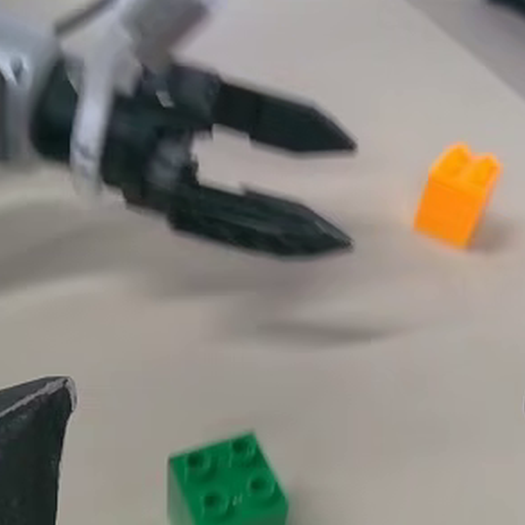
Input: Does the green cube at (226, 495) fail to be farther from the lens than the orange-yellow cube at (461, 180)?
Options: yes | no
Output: yes
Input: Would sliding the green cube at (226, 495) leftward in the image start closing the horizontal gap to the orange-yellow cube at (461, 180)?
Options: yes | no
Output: no
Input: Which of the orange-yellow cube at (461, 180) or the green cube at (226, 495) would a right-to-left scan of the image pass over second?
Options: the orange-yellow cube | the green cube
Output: the green cube
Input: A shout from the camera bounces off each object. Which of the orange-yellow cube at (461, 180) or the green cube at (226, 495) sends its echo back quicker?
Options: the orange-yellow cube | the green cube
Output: the green cube
